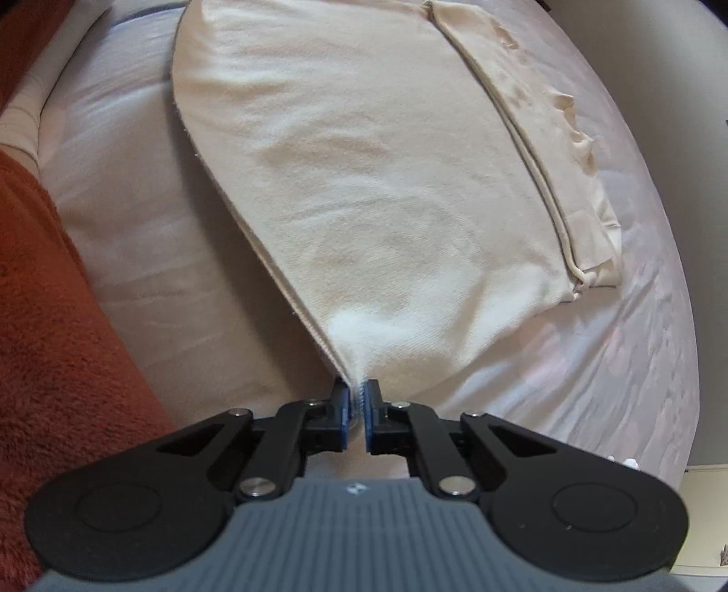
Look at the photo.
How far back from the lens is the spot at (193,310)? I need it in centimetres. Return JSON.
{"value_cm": 16.2}

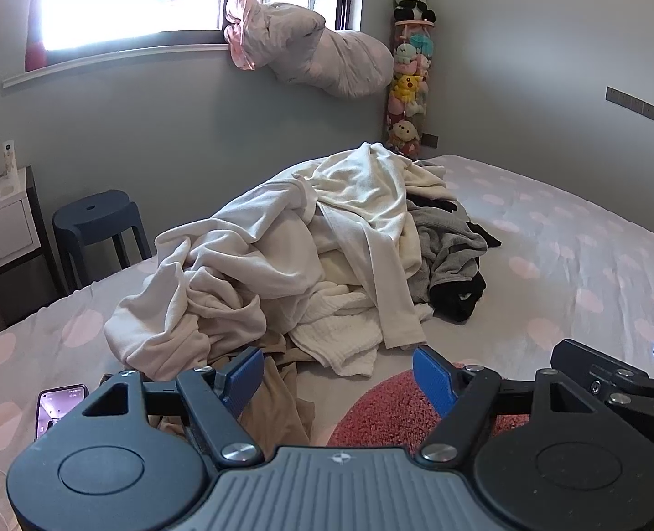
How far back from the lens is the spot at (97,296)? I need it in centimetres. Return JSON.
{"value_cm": 45.6}

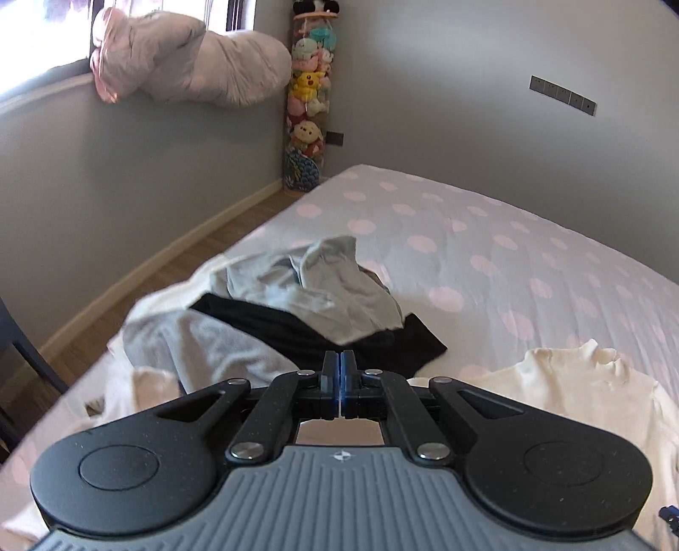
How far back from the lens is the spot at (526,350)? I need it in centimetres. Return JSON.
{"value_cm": 48.8}

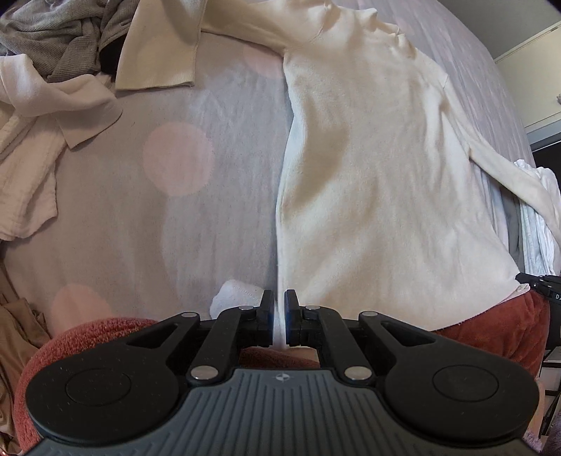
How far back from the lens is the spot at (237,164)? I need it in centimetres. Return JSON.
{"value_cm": 24.2}

